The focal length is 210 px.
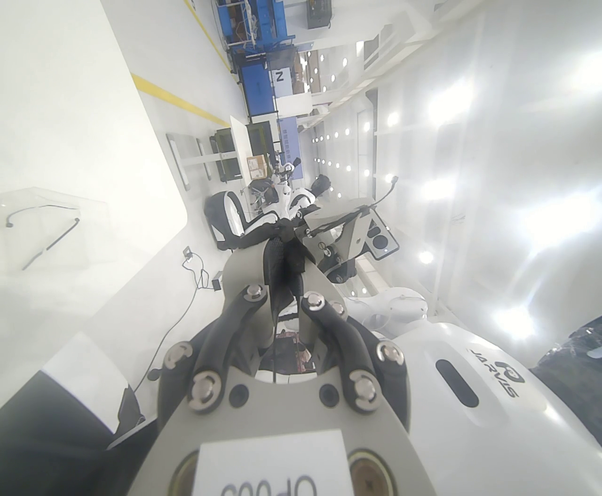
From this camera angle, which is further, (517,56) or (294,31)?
(294,31)

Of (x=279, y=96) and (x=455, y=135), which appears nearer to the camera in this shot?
(x=455, y=135)

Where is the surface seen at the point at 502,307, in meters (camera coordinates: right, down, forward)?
(3.481, 1.002, 3.424)

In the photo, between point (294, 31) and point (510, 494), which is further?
point (294, 31)

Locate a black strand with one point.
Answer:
[275, 310]

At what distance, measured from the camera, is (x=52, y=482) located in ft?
1.43

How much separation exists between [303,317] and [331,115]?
7504 mm

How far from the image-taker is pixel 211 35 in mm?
3774

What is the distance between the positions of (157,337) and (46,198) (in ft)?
4.51

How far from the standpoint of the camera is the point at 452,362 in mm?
340

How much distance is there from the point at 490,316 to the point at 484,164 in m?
2.55

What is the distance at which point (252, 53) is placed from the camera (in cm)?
492.6

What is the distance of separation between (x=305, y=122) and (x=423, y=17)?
126.26 inches

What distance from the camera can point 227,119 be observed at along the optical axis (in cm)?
392.7

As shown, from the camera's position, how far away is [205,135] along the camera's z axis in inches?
108.36

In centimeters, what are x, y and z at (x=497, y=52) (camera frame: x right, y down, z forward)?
(297.6, -278.4, 300.4)

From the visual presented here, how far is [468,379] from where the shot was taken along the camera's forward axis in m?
0.31

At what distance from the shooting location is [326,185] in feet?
8.20
